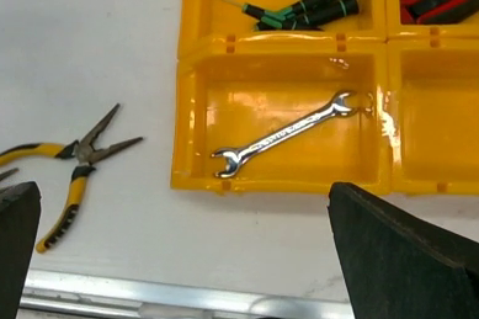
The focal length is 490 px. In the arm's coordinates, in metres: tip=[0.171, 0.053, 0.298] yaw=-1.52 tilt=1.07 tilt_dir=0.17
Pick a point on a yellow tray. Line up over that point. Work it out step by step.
Yellow tray: pixel (470, 115)
Going straight down, the gripper lands at: (253, 215)
Offset right in the picture ≈ 0.194 m
Offset up in the picture ≈ 0.083 m
Picture right, in the arm's axes = (cos(yaw), sin(yaw)) = (cos(-1.52), sin(-1.52)) = (0.051, -0.999)
Picture up, in the arm's axes = (-sin(yaw), cos(yaw)) = (0.999, 0.051)
Move = offset right * picture right + offset up * picture up = 0.194 * (0.051, -0.999) + 0.083 * (0.999, 0.051) = (0.093, -0.190) m
New position = tip + move = (0.171, 0.053) + (0.093, -0.190) = (0.264, -0.137) m
Distance to move = sqrt(0.093^2 + (-0.190)^2) = 0.212 m
Lined up before the move (within 0.02 m)? 0.212 >= 0.02, so no
